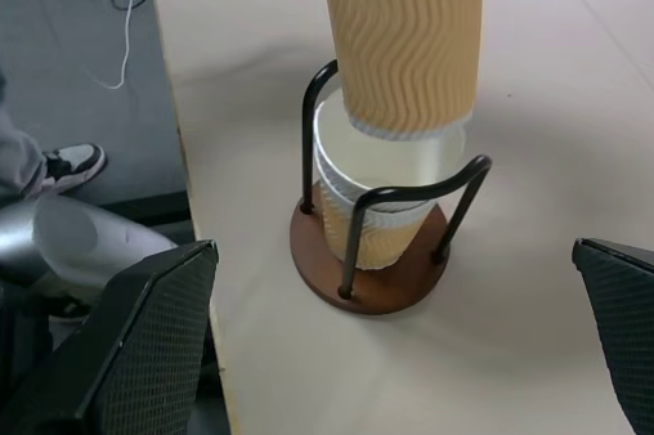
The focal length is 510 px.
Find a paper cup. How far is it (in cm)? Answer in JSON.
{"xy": [404, 0], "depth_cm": 15.5}
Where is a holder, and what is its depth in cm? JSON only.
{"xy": [370, 292], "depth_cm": 30.9}
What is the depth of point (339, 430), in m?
0.276
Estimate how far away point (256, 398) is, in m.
0.281
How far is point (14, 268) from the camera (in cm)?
39.1
